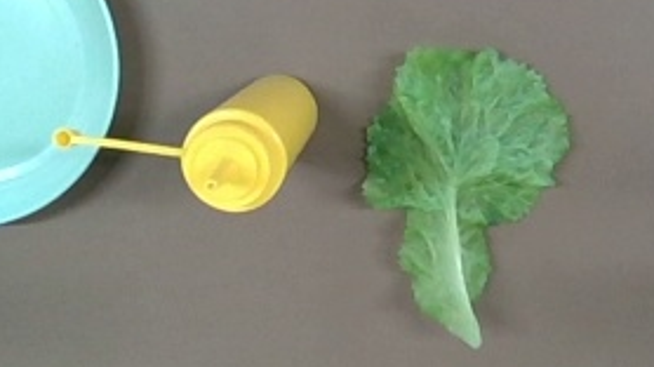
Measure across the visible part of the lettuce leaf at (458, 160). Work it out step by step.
Real span ~ 14.2 cm
Edge pixels: (407, 272), (507, 56)
Span in pixels = sqrt((507 - 407)**2 + (272 - 56)**2) = 238 px
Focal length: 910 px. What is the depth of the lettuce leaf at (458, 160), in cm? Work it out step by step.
Depth = focal length * real span / span in pixels = 910 * 14.2 / 238 = 54.3 cm
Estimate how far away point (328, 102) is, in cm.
54.7
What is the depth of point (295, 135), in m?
0.465
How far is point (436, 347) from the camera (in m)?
0.571
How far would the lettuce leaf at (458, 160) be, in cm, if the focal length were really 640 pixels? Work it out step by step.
Depth = focal length * real span / span in pixels = 640 * 14.2 / 238 = 38.2 cm
